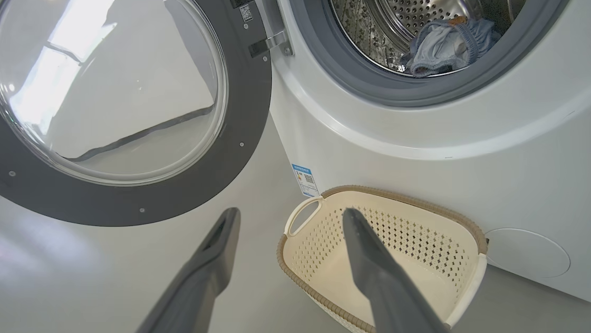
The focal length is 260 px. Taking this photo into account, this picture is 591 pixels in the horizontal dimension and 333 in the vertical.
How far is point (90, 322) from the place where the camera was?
0.559 meters

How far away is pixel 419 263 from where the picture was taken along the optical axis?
0.479 meters

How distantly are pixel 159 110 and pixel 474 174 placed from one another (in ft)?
1.450

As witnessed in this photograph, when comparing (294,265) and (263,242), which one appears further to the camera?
(263,242)

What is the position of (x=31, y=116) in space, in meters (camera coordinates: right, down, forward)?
(-0.320, -0.061, 0.288)

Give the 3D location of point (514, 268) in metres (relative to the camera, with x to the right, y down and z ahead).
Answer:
(0.334, 0.155, 0.395)

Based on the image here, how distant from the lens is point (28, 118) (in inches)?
11.29

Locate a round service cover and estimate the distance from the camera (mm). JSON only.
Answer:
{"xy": [528, 253], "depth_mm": 364}

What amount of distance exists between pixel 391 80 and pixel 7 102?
49.8 cm

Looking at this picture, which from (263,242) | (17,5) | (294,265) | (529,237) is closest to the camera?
(17,5)

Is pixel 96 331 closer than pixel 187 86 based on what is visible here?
No

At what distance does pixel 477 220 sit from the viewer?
389 mm

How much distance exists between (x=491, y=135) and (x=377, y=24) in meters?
0.395

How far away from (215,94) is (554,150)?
1.373ft

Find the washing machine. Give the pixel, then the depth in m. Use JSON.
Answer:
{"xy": [472, 132], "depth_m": 0.332}

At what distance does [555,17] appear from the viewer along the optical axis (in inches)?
8.93

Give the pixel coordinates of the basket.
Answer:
(467, 296)

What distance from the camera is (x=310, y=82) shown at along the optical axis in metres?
0.455

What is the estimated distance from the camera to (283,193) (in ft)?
2.477

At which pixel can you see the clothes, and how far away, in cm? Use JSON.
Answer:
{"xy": [444, 45], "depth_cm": 38.8}

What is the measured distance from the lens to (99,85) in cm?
31.9
